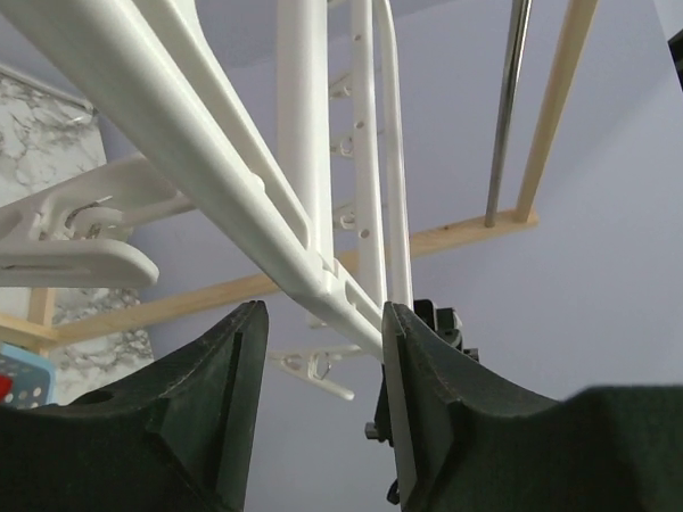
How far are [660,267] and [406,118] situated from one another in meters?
0.464

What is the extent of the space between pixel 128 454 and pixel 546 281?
0.748 meters

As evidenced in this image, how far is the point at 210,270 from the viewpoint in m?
0.804

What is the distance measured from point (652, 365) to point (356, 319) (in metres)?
0.724

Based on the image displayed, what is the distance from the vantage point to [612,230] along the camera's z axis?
69.3 cm

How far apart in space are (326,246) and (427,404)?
0.251ft

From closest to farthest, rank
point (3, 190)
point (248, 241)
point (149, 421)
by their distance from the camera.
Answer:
point (149, 421) < point (248, 241) < point (3, 190)

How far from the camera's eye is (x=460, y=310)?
28.97 inches

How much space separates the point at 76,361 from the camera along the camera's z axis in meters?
0.605

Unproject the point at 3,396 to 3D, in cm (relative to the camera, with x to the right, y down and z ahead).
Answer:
(-33.9, 14.1, 44.4)

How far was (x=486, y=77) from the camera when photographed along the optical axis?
72.3 cm

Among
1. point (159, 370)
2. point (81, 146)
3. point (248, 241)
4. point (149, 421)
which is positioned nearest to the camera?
point (149, 421)

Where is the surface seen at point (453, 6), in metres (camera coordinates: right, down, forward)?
(0.185, -0.413, 0.730)

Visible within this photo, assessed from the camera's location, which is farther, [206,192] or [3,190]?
[3,190]

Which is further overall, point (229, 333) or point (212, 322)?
point (212, 322)

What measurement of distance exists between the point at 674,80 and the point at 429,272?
1.560ft

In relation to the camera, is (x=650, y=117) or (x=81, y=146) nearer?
(x=650, y=117)

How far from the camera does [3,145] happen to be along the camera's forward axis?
0.576m

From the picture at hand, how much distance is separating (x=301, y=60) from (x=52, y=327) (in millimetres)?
519

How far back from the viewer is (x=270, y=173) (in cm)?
10.8

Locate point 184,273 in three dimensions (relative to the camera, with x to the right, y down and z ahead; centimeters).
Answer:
(-28.4, 3.2, 81.0)

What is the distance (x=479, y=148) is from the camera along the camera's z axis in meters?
0.727

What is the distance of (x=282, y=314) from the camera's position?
789 mm
